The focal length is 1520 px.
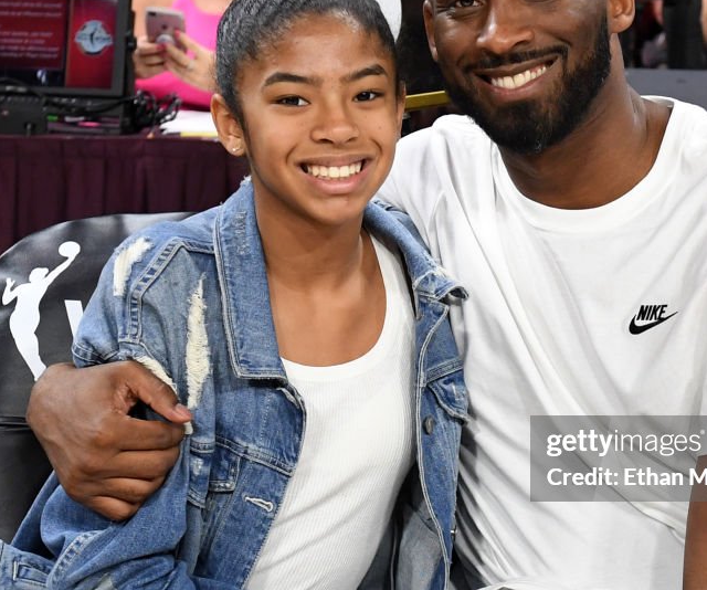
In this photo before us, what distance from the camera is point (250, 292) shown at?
5.86 feet

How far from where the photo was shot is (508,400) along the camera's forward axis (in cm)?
187

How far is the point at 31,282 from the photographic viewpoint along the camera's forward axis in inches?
84.9

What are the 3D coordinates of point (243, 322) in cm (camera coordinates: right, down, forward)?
(-13, 3, 176)

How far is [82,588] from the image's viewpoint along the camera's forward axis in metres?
1.68

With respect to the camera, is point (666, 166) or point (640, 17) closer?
point (666, 166)

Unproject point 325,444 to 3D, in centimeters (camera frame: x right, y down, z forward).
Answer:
(-3, 18, 179)

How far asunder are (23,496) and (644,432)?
81 cm

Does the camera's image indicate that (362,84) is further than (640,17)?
No

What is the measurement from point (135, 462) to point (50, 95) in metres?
2.10

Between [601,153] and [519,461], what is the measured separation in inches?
15.5

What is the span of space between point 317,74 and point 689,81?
210 centimetres

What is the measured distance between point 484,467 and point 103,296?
1.68 ft

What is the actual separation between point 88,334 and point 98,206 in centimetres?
157

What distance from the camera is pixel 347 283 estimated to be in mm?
1874

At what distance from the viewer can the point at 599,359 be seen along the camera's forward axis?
1.83 m

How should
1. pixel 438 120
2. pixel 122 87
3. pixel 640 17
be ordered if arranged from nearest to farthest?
1. pixel 438 120
2. pixel 122 87
3. pixel 640 17

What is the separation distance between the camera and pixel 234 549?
1.77 metres

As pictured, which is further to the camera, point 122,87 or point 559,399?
point 122,87

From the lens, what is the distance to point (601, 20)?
1.90 m

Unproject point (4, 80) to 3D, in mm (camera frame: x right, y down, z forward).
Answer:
(-821, -507, 3635)

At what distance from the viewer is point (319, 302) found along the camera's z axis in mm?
1851

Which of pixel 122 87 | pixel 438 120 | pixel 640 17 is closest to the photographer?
pixel 438 120
